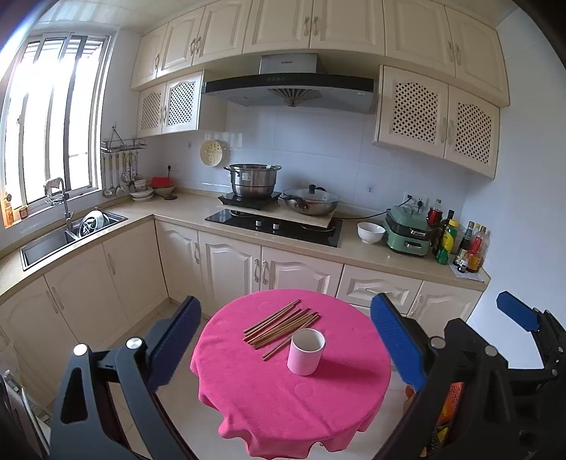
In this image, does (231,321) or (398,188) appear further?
(398,188)

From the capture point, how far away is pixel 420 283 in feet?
2.844

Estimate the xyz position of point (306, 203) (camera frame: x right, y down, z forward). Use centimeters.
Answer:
(10.9, -16.9, 107.8)

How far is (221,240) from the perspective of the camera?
3.727 ft

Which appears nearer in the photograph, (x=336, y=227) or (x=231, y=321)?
(x=231, y=321)

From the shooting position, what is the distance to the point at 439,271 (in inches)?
33.75

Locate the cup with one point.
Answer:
(306, 351)

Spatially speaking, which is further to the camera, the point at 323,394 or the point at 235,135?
the point at 235,135

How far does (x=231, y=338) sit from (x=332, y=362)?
0.296 metres

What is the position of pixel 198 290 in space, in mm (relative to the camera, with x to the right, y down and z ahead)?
(-581, 361, 1365)

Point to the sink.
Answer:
[67, 235]

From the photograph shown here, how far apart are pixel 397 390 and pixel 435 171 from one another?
4.657ft

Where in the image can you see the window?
(53, 117)

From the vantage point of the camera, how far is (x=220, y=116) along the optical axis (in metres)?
1.389

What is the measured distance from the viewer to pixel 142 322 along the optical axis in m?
1.251

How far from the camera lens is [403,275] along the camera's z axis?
2.891 feet

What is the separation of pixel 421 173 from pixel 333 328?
3.782 ft

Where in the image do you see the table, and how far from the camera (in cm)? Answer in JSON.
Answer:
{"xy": [283, 396], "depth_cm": 41.6}

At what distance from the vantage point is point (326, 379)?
0.468 metres

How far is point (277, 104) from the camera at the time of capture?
4.180 feet

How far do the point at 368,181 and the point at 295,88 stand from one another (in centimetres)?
74.2
